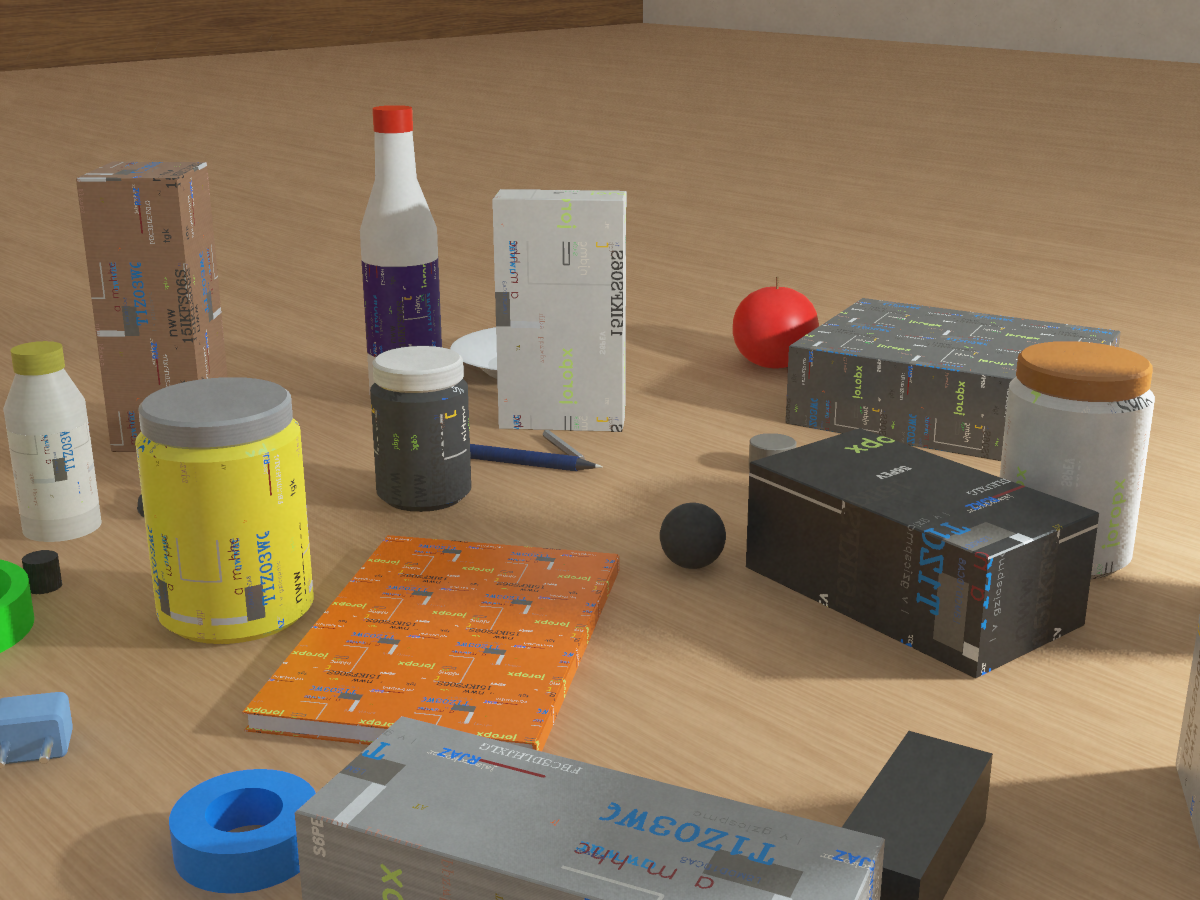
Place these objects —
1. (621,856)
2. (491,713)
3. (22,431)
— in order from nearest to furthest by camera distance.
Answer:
(621,856) → (491,713) → (22,431)

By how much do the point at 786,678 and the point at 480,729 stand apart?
0.548ft

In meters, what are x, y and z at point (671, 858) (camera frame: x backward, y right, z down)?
(-0.488, 0.024, 0.139)

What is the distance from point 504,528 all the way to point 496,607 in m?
0.134

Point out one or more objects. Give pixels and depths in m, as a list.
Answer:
- jar (1083, 435): 0.814 m
- pen (530, 458): 1.021 m

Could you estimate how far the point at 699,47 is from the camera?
411.5 centimetres

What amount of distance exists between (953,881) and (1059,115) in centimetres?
243.2

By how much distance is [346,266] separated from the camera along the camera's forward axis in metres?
1.601

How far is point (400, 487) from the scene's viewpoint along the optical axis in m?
0.939

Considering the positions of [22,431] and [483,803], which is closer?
[483,803]

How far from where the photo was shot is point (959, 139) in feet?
8.113

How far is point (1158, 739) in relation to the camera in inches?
27.10

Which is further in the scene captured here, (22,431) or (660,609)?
(22,431)

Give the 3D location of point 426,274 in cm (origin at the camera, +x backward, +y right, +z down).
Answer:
(-111.9, -13.5, -13.7)

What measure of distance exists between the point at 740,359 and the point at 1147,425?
1.594 ft

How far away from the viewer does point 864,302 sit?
3.955 feet

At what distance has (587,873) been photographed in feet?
1.578

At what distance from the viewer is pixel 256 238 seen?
5.702 feet
